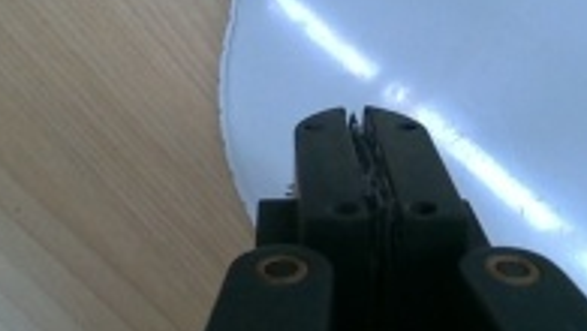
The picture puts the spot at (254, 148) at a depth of 206mm.
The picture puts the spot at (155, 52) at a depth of 223mm.
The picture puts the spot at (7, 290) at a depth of 221mm.
